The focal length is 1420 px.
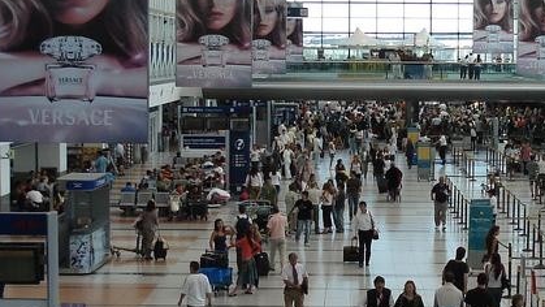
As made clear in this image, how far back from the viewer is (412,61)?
64.8 meters

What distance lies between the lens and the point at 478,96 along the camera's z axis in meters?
60.5

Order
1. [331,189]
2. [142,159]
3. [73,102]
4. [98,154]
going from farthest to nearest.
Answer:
[142,159] → [98,154] → [331,189] → [73,102]

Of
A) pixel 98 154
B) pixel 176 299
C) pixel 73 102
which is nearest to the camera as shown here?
pixel 73 102

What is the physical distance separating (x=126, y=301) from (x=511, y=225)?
12.9 metres

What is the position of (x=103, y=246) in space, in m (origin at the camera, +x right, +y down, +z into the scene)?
(-3.18, 1.76, 27.04)

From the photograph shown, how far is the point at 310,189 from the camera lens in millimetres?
34850

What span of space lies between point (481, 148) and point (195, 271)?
44.1 meters

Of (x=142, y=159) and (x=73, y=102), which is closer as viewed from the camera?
(x=73, y=102)

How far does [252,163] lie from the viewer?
146ft

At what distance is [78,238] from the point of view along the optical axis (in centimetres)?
2566

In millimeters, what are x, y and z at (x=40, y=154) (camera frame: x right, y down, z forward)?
(-6471, 29, 40407)

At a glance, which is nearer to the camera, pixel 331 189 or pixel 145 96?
pixel 145 96

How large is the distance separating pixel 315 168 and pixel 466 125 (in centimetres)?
1871

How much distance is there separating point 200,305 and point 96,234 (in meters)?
7.98

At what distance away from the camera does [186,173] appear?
39.0 m

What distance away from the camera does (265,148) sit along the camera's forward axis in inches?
2177

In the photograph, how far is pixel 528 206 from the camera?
37.7 metres

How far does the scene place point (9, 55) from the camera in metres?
16.4

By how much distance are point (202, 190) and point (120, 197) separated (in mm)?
2086

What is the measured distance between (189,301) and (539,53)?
2725 centimetres

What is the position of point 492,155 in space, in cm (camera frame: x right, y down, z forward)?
(863, 7, 5551)
